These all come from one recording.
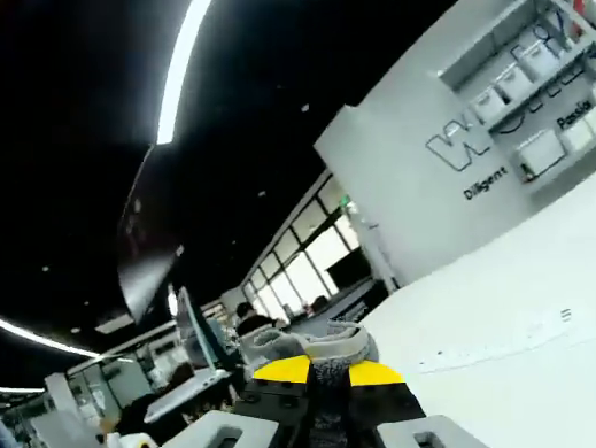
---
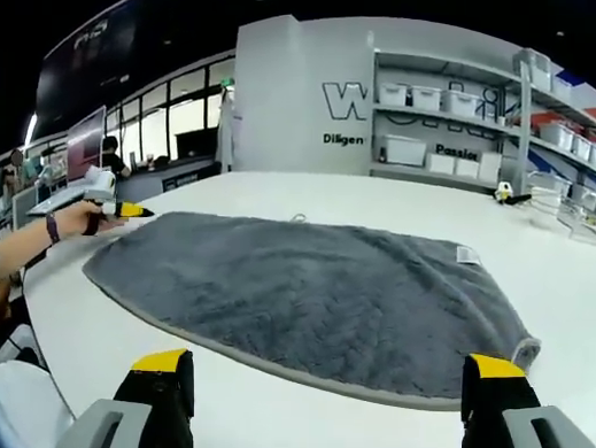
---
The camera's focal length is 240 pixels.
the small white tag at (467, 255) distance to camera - 34 cm
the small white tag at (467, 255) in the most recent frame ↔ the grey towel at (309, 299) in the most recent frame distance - 29 cm
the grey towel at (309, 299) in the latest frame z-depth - 26 cm
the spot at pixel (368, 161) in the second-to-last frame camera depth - 268 cm
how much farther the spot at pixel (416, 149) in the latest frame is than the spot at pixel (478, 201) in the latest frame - 131 cm
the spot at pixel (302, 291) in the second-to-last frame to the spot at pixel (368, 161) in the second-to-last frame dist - 332 cm
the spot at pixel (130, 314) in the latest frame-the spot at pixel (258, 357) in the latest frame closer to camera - the spot at pixel (258, 357) in the latest frame
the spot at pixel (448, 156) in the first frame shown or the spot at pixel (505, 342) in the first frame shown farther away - the spot at pixel (448, 156) in the first frame shown
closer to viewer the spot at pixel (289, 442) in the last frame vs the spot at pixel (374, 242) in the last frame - the spot at pixel (289, 442) in the last frame
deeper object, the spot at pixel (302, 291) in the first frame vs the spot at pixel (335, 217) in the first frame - the spot at pixel (302, 291) in the first frame
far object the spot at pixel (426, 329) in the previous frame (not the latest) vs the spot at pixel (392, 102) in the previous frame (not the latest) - the spot at pixel (392, 102) in the previous frame (not the latest)
